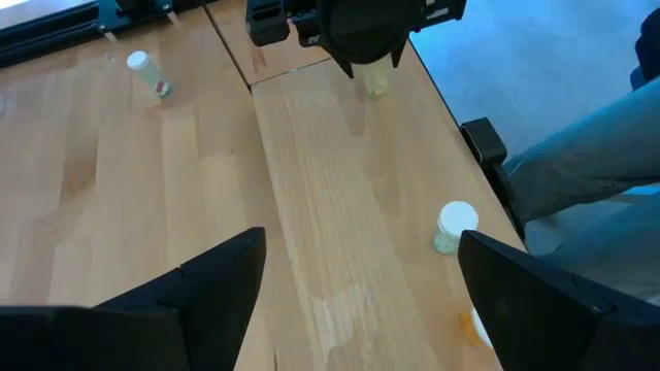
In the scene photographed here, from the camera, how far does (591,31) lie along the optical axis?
1428 millimetres

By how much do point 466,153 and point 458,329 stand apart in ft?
0.53

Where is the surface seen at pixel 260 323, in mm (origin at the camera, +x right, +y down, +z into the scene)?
(-72, 133, 328)

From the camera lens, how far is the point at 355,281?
0.948ft

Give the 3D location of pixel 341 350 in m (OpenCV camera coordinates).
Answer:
(0.007, 0.130, 0.268)

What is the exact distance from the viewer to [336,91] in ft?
1.25

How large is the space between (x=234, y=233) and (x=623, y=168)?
670 millimetres

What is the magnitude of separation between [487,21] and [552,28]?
274 millimetres

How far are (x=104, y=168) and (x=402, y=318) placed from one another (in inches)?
16.48

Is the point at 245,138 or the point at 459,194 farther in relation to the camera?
the point at 245,138

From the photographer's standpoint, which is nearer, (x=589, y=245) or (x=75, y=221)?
(x=75, y=221)

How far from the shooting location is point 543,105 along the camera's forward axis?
129.0cm

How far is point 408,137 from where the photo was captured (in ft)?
1.12

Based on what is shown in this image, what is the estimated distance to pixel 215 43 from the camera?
516mm

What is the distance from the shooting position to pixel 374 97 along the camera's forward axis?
36.9 cm

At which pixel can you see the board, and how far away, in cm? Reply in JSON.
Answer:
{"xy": [330, 186], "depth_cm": 33.1}

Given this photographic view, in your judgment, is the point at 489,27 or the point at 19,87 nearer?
the point at 19,87

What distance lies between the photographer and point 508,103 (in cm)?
131.6

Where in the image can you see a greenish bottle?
(454,227)
